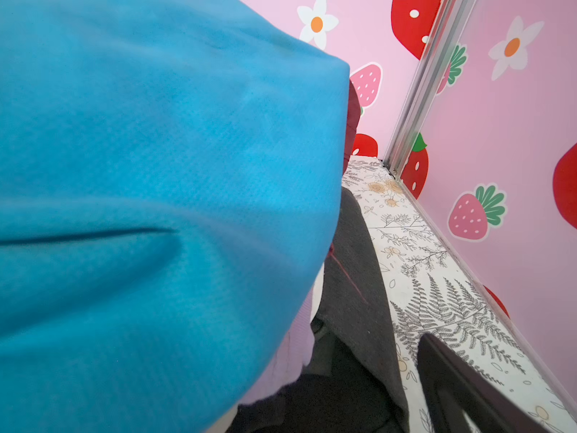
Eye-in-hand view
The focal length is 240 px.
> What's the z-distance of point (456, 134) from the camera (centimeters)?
Point (456, 134) sits about 36.0 centimeters away.
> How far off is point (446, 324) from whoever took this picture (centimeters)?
Maybe 22.2 centimeters.
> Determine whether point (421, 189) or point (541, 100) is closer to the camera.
Point (541, 100) is closer to the camera.
